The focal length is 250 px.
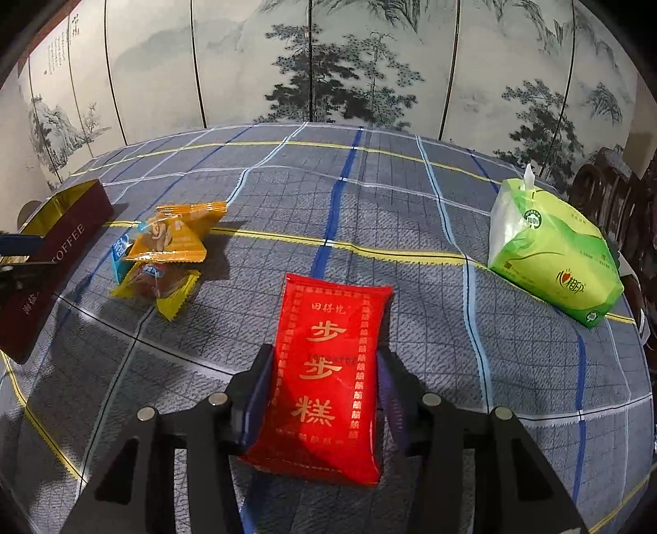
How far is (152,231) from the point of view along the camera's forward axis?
0.145 meters

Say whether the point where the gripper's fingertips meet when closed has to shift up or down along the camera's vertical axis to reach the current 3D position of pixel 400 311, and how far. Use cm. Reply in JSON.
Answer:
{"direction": "up", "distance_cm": 2.1}

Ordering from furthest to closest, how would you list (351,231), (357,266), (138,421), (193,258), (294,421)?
(351,231) > (357,266) > (193,258) > (294,421) > (138,421)

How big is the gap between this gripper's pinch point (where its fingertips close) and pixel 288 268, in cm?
6.3

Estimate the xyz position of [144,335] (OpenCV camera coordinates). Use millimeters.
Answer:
(-114, 32, 130)

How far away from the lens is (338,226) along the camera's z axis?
19.3cm

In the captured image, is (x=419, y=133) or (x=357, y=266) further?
(x=419, y=133)

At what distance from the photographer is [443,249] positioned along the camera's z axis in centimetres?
16.3

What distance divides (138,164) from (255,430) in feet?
1.624

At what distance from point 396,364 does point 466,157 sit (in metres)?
0.403

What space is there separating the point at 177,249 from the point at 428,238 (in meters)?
0.174

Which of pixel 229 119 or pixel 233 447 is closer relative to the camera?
pixel 233 447

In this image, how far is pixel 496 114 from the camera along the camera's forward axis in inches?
23.93

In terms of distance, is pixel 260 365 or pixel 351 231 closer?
pixel 260 365

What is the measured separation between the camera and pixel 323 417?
94 millimetres

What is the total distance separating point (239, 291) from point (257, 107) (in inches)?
36.71

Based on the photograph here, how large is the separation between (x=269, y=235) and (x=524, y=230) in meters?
0.192

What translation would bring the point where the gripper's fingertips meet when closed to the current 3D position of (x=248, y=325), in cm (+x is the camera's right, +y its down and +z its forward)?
(-4.4, -1.3, 0.9)

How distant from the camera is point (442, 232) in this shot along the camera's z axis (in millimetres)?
198

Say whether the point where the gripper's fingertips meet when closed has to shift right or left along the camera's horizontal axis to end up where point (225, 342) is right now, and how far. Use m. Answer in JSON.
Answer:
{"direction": "left", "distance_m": 0.056}

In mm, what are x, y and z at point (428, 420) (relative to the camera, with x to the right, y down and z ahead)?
(33, 43, 67)

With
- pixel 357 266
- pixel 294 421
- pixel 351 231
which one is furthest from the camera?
pixel 351 231

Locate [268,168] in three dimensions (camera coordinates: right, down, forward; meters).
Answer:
(-0.060, -0.127, 0.251)

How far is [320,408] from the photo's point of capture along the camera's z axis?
0.318 ft

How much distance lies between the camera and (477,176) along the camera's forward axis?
291 millimetres

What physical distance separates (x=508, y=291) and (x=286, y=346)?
5.90 inches

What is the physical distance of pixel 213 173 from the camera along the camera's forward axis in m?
0.266
